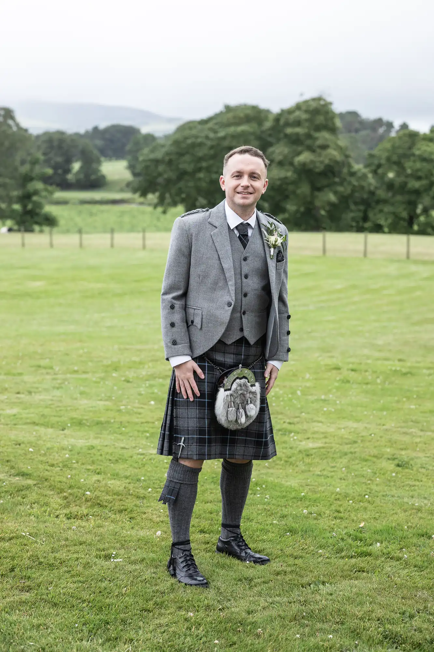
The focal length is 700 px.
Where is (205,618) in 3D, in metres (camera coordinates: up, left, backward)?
(-1.44, 0.06, -3.44)

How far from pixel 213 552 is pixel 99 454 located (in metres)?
2.14

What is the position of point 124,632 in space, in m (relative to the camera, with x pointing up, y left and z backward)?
(-1.44, 0.43, -3.29)

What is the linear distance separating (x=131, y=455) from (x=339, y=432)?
229 centimetres

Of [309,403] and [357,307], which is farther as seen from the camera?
[357,307]

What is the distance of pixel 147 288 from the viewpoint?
21.5 metres

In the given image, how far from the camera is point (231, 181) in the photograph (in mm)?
3850

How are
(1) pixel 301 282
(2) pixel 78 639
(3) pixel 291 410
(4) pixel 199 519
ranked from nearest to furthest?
1. (2) pixel 78 639
2. (4) pixel 199 519
3. (3) pixel 291 410
4. (1) pixel 301 282

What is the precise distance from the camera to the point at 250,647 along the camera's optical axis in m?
3.21

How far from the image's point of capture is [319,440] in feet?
22.9

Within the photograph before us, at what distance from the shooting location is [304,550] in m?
4.38

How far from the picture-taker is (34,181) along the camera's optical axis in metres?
54.2

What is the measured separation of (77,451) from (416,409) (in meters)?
4.20

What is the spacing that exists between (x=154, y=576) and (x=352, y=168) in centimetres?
4889

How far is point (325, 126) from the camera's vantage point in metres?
47.9

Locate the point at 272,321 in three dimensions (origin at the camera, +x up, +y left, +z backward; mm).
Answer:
(26, -310, -3912)

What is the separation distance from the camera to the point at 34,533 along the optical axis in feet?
14.4

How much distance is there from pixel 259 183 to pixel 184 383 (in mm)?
1171

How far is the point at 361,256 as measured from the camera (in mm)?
32656

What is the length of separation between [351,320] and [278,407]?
7914mm

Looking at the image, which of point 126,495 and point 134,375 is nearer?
point 126,495

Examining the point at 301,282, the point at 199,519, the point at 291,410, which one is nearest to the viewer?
the point at 199,519

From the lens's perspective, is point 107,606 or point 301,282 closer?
point 107,606
